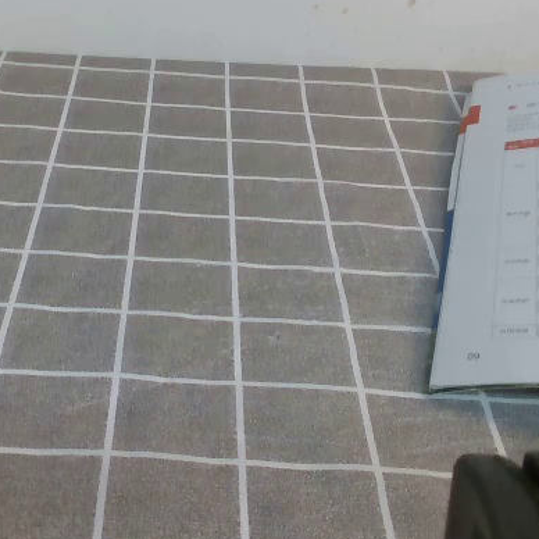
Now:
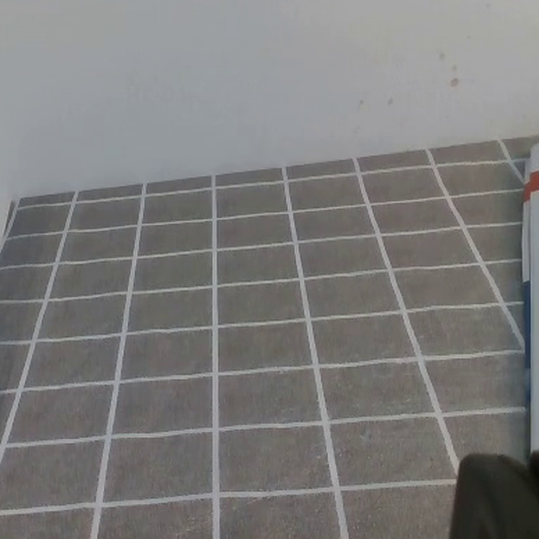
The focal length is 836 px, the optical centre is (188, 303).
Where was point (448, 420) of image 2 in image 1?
[355, 331]
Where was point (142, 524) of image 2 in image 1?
[36, 394]
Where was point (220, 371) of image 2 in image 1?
[135, 255]
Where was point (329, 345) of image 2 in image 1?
[250, 245]
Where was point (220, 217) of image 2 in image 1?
[155, 102]
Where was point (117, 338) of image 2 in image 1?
[32, 207]
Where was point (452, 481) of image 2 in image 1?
[351, 389]
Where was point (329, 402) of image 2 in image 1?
[243, 300]
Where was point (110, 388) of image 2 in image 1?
[18, 256]
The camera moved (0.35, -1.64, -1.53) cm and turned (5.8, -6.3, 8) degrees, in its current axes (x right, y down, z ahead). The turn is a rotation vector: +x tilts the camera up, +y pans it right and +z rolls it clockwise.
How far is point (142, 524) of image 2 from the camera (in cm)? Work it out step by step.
In image 1: (36, 394)
Lens distortion: small
Without the rotation = (36, 394) rotated by (-5.8, 6.3, -8) degrees = (148, 493)
Disparity in y = 493 - 524 = -31 px
Pixels from centre = 493 - 303 = 190 px
Depth = (focal length · move down - pixels from centre · move ahead) / disparity = (836 · (-1.64) - 190 · (-1.53)) / (-31) = (-1371.04 - (-290.7)) / (-31) = -1080.34 / (-31) = 34.8 cm
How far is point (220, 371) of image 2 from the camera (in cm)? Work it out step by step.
In image 1: (135, 255)
Lens distortion: small
Without the rotation = (135, 255) rotated by (-5.8, 6.3, -8) degrees = (227, 341)
Disparity in y = 341 - 371 = -30 px
Pixels from centre = 341 - 303 = 38 px
Depth = (focal length · move down - pixels from centre · move ahead) / disparity = (836 · (-1.64) - 38 · (-1.53)) / (-30) = (-1371.04 - (-58.14)) / (-30) = -1312.9 / (-30) = 43.8 cm
